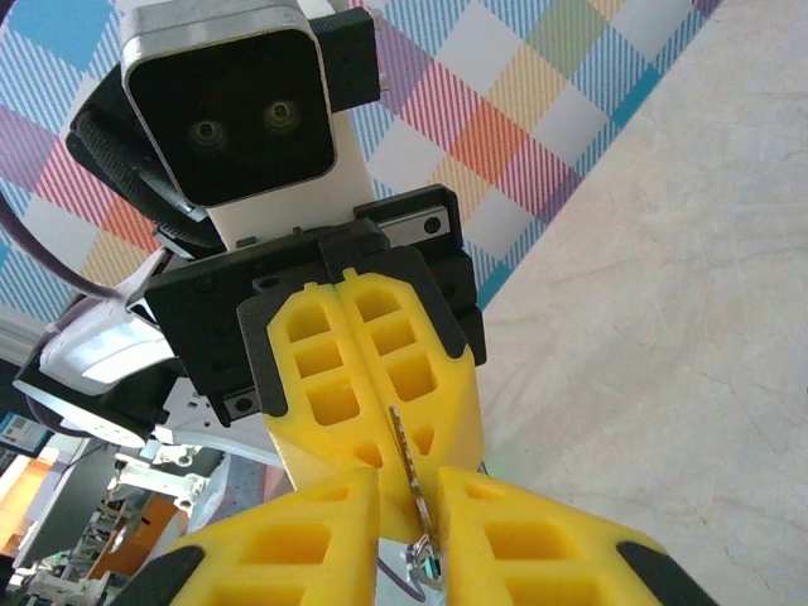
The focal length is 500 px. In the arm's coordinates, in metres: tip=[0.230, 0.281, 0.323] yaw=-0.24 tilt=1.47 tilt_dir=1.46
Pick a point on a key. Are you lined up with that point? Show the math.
Key: pixel (410, 466)
Going straight down, the gripper lands at: (414, 495)
Offset right in the image: about 0.000 m
Offset up in the image: about 0.005 m
Image right, in the arm's axes = (cos(yaw), sin(yaw)) = (cos(-0.24), sin(-0.24)) = (0.971, -0.238)
Image up, in the arm's axes = (-sin(yaw), cos(yaw)) = (0.238, 0.971)
Move = offset right * image right + offset up * image up = 0.000 * (0.971, -0.238) + 0.005 * (0.238, 0.971) = (0.001, 0.005) m
Goal = tip + move = (0.230, 0.281) + (0.001, 0.005) = (0.231, 0.286) m
Length of the move = sqrt(0.001^2 + 0.005^2) = 0.005 m
Lined up (within 0.02 m)? 0.005 < 0.02, so yes
